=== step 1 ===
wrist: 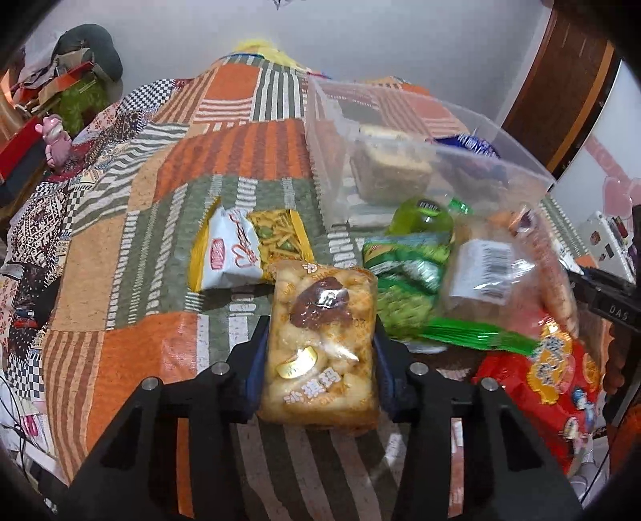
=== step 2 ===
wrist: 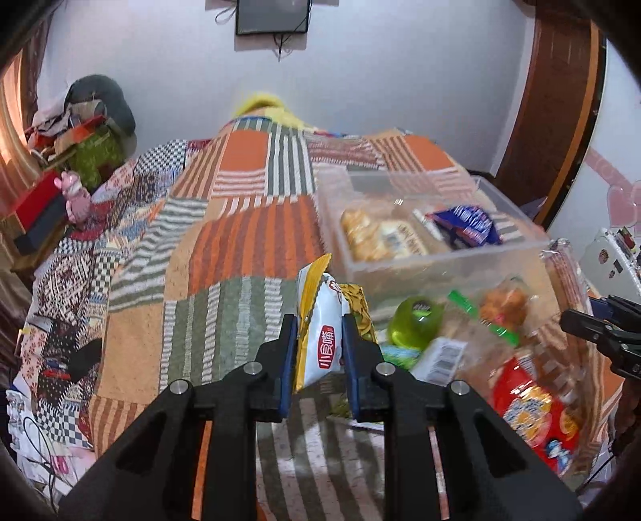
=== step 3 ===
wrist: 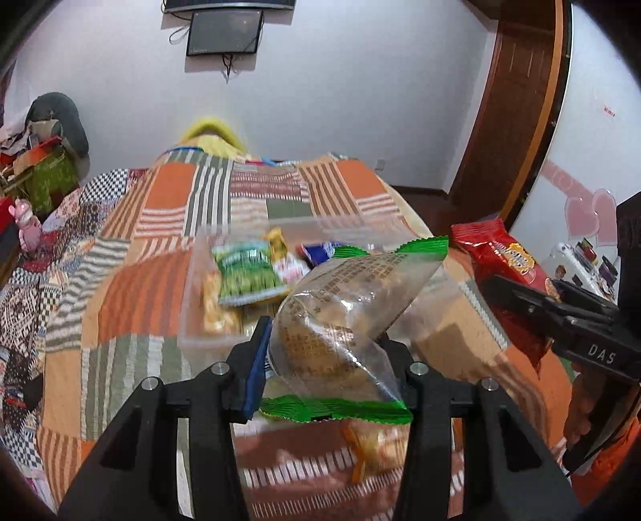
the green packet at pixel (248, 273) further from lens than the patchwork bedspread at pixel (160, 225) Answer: No
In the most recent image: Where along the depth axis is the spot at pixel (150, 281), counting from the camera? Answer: 273 mm
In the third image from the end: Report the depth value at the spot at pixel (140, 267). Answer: 162 mm
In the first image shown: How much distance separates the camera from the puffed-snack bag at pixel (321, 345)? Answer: 92 mm
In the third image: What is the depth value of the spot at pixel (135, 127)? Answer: 1001 mm
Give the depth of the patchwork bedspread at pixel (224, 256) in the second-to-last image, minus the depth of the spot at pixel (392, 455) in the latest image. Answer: 125 mm
